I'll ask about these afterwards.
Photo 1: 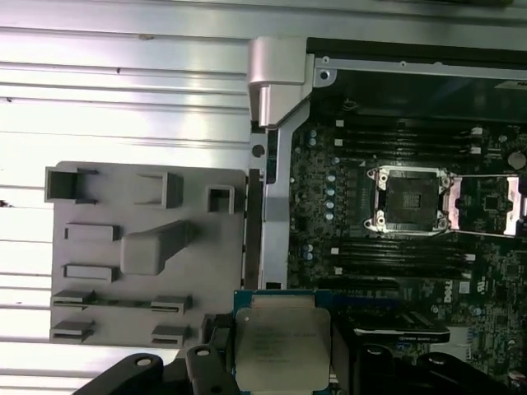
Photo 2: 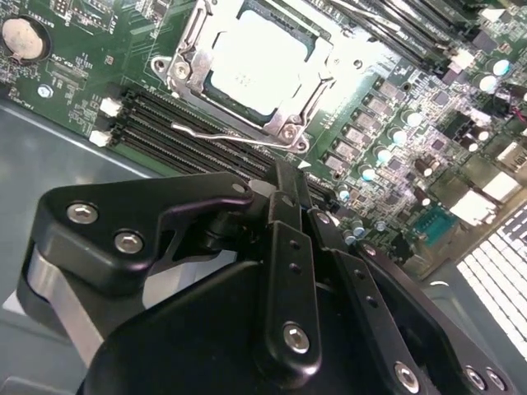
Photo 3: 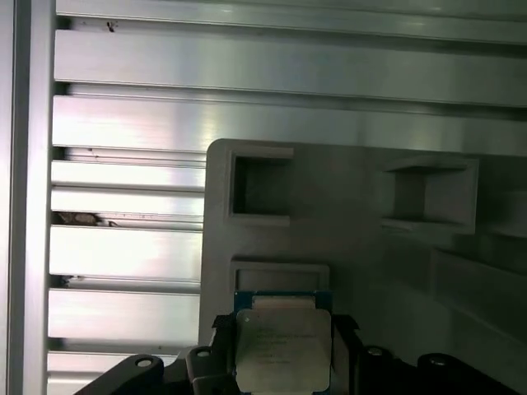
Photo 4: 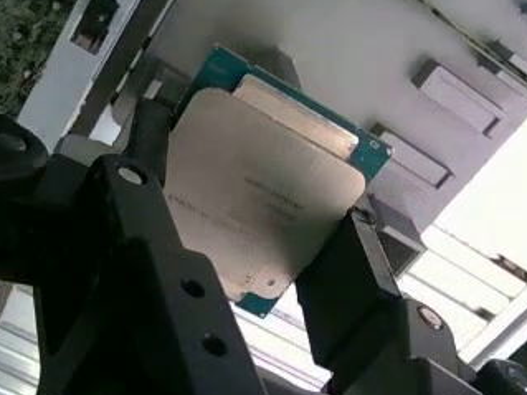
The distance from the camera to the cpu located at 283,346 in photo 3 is 0.139 meters.
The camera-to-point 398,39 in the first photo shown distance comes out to 0.373 meters.
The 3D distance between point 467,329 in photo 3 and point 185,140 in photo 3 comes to 0.213 meters.
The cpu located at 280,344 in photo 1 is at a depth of 0.141 meters.
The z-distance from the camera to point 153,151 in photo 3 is 0.201 meters.
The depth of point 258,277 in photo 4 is 0.150 meters.
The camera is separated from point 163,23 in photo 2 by 0.171 meters.
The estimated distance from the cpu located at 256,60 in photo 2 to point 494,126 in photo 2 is 0.151 meters.
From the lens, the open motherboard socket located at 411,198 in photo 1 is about 0.360 meters away.
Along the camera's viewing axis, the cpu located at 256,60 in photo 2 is 0.172 meters out.
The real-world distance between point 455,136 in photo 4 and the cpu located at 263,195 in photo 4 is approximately 0.302 meters.
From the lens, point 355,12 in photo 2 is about 0.167 meters away.
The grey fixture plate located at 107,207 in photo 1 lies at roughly 0.369 meters from the camera.
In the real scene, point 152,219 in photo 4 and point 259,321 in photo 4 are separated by 0.393 meters, point to point.
